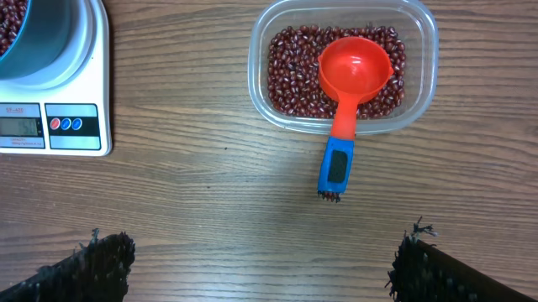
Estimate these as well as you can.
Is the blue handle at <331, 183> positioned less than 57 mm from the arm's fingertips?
No

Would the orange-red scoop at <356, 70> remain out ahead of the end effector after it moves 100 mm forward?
Yes

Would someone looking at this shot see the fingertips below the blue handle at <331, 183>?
Yes

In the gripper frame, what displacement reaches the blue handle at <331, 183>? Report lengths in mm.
51 right, 44 down, 116 forward

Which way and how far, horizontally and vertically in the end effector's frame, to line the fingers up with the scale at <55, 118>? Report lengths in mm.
253 left, 28 down

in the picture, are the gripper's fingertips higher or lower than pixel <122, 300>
Higher

